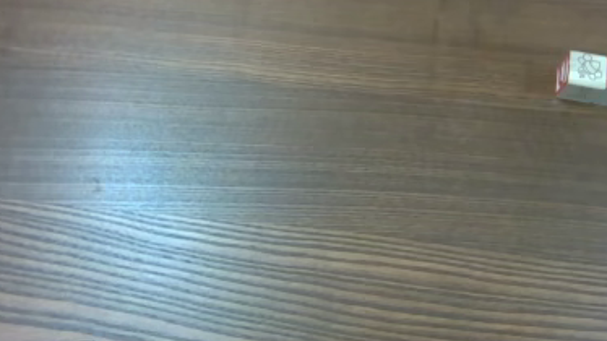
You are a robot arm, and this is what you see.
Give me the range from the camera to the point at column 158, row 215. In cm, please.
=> 42.1cm
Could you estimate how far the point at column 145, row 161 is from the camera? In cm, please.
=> 43.5cm
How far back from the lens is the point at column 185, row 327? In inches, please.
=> 15.5in
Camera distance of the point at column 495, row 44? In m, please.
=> 0.439m
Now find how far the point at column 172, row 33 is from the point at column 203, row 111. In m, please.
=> 0.078m
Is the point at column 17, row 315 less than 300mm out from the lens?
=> no
